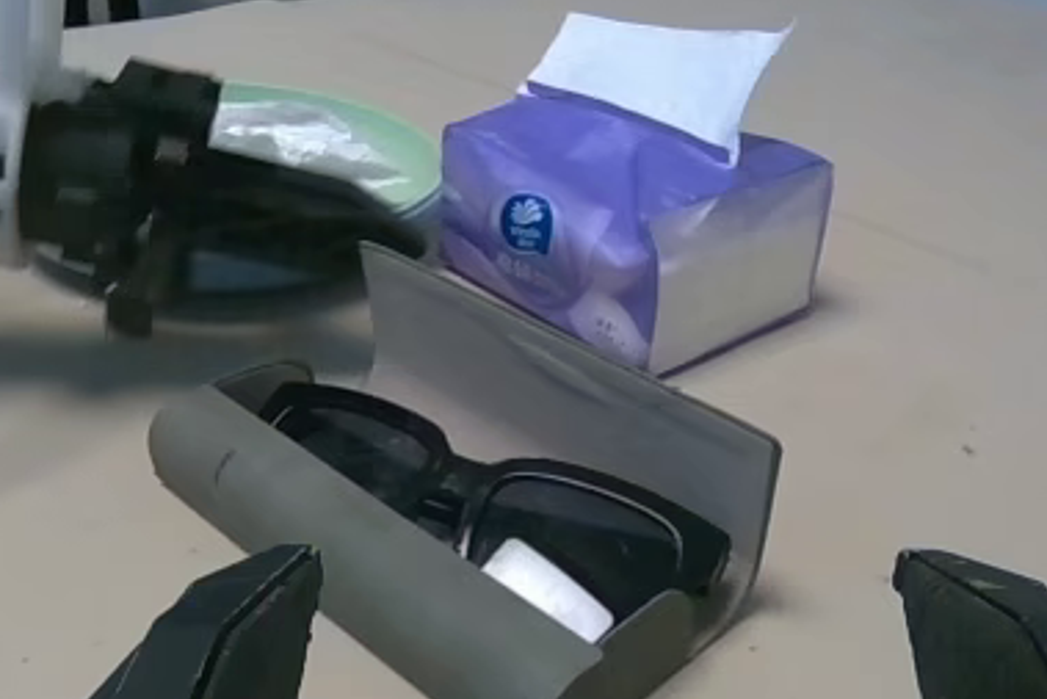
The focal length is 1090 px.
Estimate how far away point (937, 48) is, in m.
0.832
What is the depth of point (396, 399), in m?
0.343
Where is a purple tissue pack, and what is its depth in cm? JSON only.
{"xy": [600, 219], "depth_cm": 36.7}
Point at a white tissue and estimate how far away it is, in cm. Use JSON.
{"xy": [686, 81], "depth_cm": 38.7}
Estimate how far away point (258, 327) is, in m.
0.387
